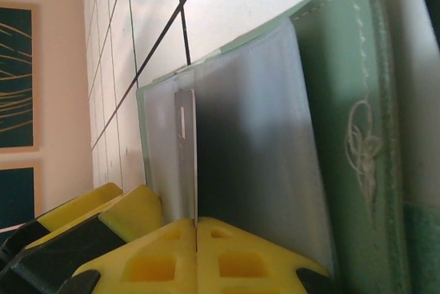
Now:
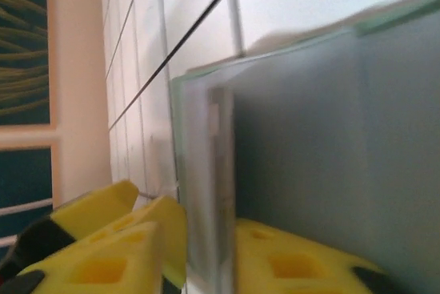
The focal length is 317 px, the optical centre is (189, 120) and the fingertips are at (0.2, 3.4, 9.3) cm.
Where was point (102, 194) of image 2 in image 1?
[86, 197]
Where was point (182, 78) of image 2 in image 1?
[146, 87]
